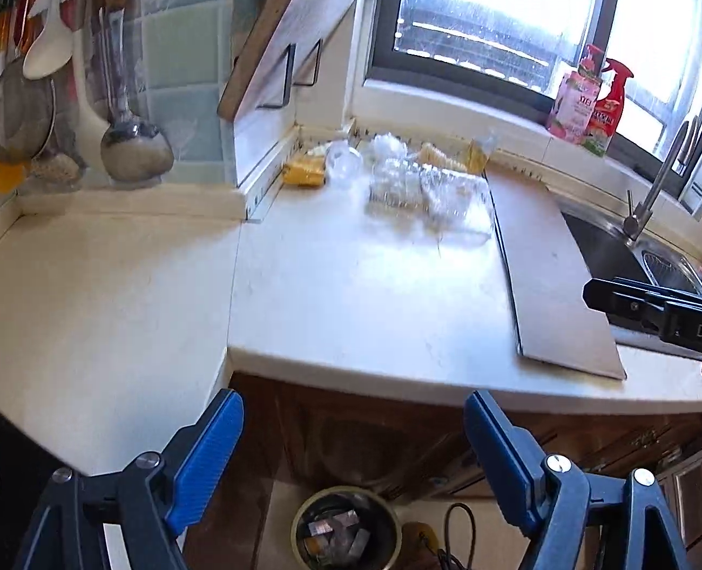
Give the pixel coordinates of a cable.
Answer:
[459,545]

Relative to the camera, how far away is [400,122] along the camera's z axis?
637 mm

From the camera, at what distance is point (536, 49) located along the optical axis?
581mm

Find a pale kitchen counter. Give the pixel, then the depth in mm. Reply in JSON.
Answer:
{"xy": [134, 286], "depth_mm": 306}

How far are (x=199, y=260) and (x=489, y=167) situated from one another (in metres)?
0.574

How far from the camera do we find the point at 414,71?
673 mm

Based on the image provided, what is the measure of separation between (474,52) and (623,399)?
2.586 ft

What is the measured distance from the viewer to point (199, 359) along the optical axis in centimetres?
26.0

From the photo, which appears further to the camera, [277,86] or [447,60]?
[447,60]

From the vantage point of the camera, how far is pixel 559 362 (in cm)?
29.1

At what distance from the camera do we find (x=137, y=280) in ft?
1.024

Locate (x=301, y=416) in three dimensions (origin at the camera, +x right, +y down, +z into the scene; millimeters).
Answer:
(-63, 166, 395)

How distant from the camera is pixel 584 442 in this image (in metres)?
0.409

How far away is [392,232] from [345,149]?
0.146 meters

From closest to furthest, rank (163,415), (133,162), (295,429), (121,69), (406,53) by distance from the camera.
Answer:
(163,415) < (121,69) < (133,162) < (295,429) < (406,53)

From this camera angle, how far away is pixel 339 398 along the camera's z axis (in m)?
0.331

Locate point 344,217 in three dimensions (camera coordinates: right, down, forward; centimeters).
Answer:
(-0.8, -8.8, 42.9)

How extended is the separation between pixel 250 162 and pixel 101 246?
0.230 meters

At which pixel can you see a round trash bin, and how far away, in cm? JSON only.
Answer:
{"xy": [346, 534], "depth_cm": 69.9}

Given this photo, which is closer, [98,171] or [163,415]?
[163,415]
